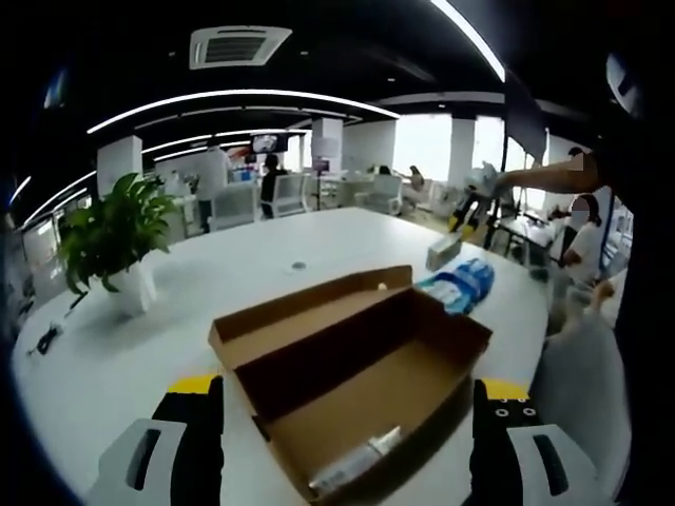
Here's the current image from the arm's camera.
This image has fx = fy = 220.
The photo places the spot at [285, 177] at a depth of 233.1 cm.
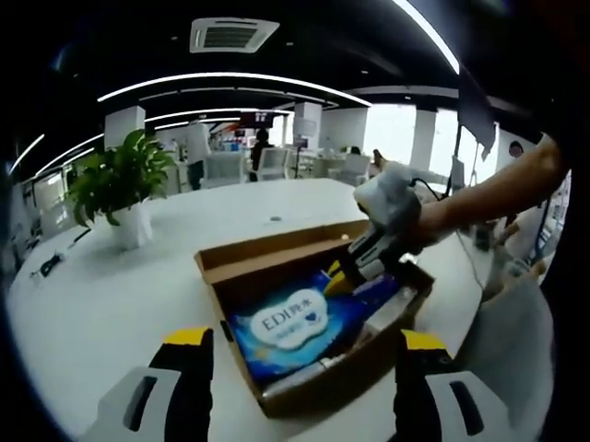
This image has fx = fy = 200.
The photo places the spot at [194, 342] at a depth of 7.8 cm.
